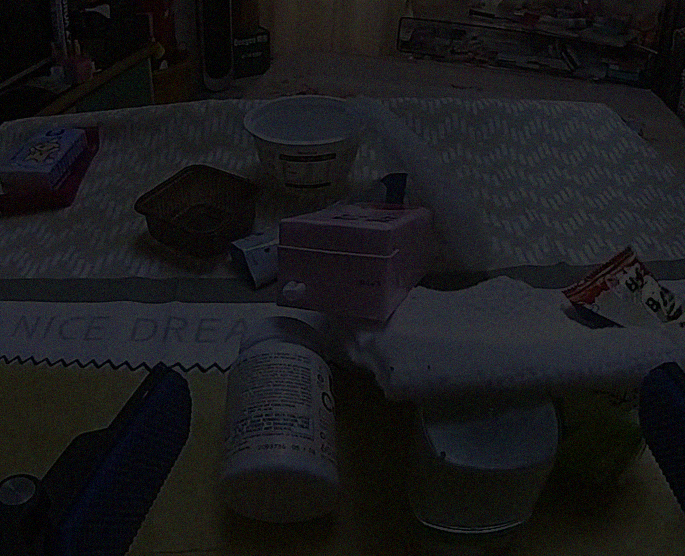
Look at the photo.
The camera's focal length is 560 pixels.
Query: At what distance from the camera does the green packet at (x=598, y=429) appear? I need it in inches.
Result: 7.6
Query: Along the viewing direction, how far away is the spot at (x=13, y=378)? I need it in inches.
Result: 10.4
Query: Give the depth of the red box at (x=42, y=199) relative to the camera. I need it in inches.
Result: 15.3
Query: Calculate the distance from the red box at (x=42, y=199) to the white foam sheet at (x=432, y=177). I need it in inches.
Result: 11.8
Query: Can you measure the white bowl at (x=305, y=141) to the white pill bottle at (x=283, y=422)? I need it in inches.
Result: 8.8
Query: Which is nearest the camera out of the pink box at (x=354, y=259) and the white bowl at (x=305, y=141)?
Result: pink box
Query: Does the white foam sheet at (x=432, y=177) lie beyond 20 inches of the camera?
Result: no
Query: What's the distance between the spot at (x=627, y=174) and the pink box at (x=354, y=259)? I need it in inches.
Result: 13.5
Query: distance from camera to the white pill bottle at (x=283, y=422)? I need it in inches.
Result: 7.9
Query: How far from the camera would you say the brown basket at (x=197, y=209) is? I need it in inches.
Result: 15.0
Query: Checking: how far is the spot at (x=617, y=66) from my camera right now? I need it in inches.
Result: 89.8
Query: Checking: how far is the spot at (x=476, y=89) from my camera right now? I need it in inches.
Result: 83.8
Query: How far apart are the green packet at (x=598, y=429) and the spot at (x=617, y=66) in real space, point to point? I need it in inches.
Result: 103.8
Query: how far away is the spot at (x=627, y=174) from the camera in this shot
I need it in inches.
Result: 17.5
